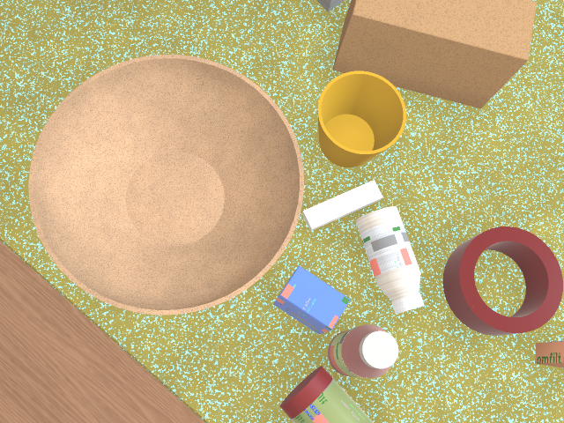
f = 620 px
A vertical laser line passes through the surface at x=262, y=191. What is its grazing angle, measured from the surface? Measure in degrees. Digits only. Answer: 52
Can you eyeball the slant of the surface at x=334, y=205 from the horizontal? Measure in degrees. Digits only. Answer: 0
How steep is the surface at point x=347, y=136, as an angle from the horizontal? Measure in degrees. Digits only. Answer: 0
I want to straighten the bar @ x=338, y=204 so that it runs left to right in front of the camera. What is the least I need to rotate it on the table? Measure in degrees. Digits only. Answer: 25
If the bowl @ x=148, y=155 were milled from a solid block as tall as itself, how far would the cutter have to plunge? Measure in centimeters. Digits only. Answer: 7
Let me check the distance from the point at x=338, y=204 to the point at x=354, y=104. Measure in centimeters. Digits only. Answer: 11
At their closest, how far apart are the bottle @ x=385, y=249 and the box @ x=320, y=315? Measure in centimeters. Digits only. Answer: 5
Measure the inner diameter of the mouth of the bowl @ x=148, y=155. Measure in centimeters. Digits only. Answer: 25
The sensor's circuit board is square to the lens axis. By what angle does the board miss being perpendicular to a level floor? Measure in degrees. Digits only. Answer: 75
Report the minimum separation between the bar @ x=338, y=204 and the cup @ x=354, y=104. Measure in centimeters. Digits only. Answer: 2
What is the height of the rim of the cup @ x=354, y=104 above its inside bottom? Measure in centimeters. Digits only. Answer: 7
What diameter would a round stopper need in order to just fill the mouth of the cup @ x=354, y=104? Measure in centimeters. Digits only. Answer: 8
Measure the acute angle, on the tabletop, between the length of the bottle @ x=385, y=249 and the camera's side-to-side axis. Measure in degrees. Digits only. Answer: 73
